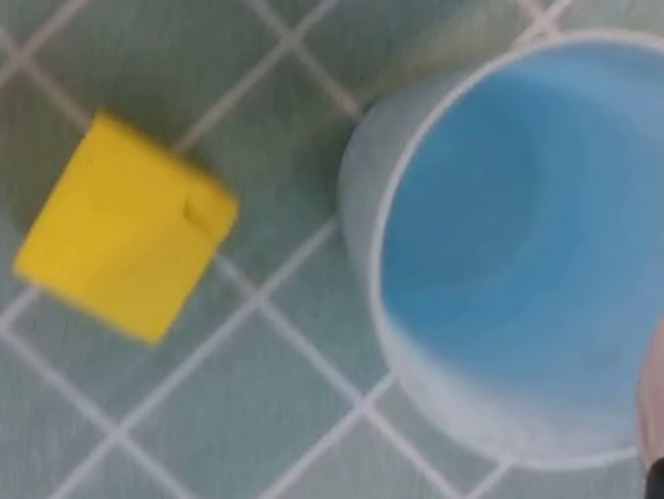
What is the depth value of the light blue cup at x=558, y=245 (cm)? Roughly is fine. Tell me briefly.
Estimated at 27 centimeters.
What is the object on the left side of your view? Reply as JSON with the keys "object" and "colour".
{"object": "block", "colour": "yellow"}
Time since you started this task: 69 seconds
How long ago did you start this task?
I started this task 69 seconds ago.
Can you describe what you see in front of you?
I see a yellow, square-looking block on the left and a cup with a light blue inside on the right. Both are on a greenish surface crossed by pale lines. The picture is a little blurry, and part of something pinkish shows at the right edge.
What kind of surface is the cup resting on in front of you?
The cup is on a green surface with a grid of pale lines.
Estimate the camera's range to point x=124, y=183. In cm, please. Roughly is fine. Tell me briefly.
It's about 24 centimeters away.
